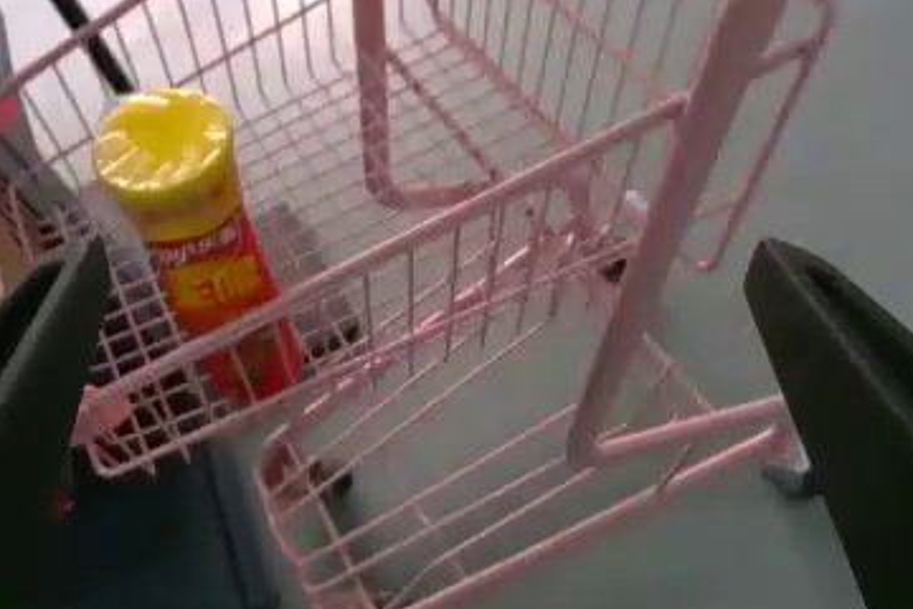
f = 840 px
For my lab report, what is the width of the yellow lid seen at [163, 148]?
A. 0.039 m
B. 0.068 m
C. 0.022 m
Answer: B
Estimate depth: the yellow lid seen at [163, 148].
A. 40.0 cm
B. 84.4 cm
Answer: A
